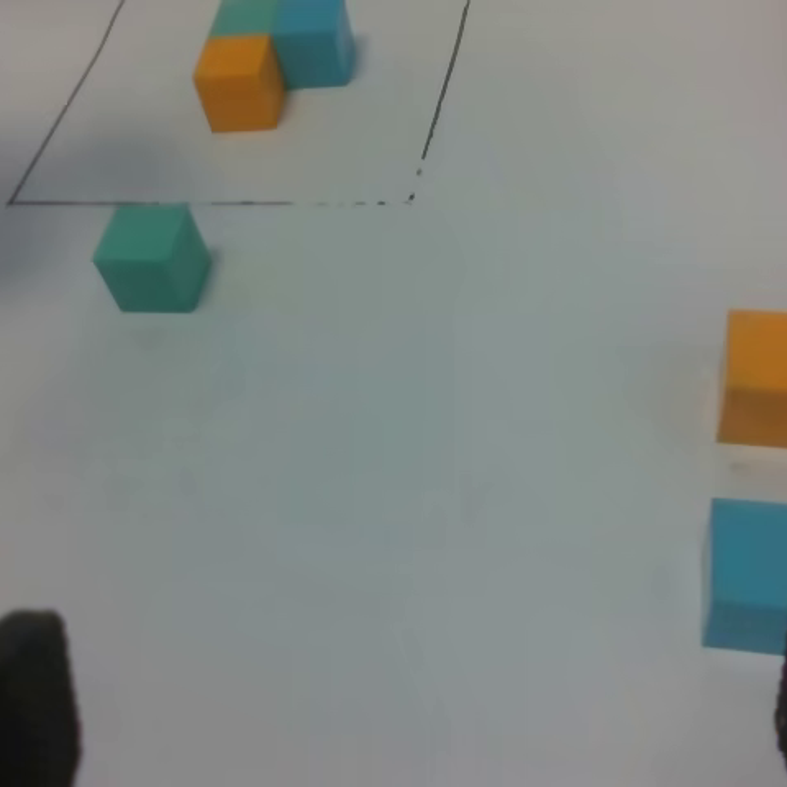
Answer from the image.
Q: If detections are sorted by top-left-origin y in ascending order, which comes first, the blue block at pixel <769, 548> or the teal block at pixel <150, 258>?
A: the teal block
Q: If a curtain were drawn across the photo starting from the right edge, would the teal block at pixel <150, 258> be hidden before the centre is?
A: no
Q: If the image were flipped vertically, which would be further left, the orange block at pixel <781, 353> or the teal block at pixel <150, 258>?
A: the teal block
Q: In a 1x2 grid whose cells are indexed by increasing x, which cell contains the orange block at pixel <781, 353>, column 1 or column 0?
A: column 1
